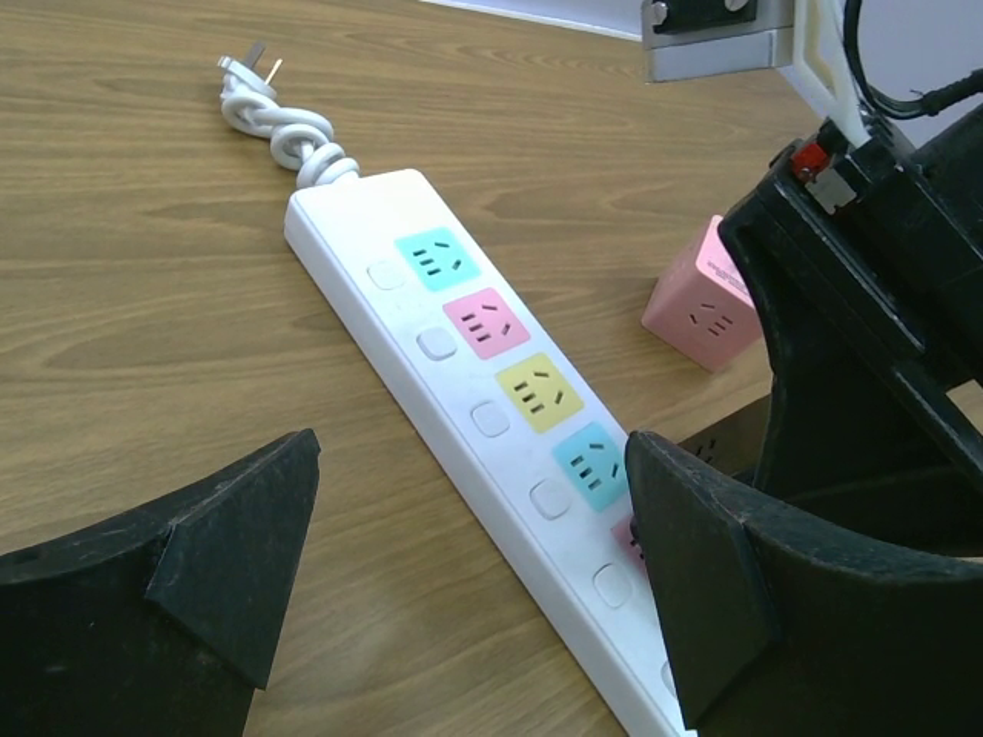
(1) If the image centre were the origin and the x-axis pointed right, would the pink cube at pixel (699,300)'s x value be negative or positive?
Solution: Positive
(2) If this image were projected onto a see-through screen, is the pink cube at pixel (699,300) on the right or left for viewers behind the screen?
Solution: Left
